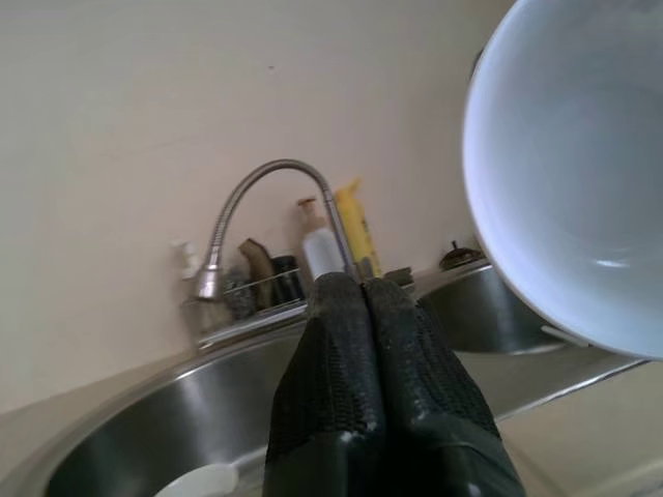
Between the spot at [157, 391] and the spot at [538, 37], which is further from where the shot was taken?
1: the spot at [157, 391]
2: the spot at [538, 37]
1
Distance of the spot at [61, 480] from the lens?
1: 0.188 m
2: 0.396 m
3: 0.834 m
2
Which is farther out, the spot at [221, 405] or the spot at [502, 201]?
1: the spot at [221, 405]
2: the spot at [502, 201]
1
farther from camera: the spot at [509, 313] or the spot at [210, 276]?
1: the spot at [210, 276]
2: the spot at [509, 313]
2
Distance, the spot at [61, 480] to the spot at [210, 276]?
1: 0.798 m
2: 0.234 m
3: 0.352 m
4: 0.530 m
2
